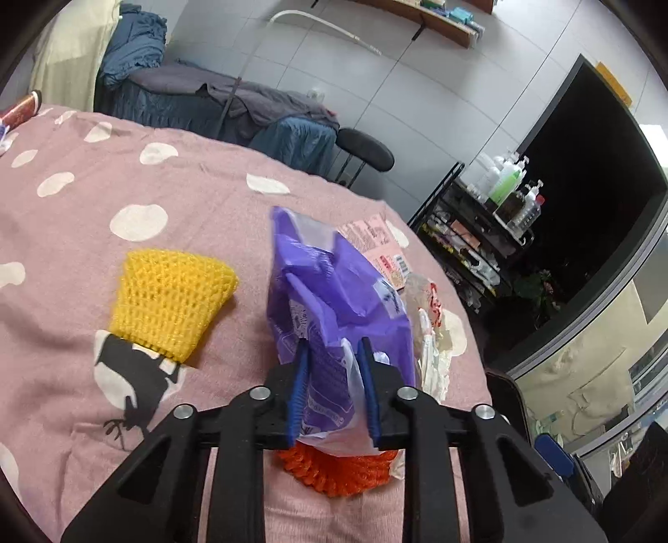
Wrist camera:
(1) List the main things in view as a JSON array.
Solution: ["purple plastic package", "yellow knitted item", "orange ruffled item", "pink printed packet", "pink cloth with white spots", "black gripper", "black stool", "pump bottles", "black cart", "large dark screen", "blue-covered furniture"]
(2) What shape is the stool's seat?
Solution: Round
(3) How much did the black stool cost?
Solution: Can't tell from the photo
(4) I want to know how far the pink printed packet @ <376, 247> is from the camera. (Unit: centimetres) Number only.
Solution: 30.3
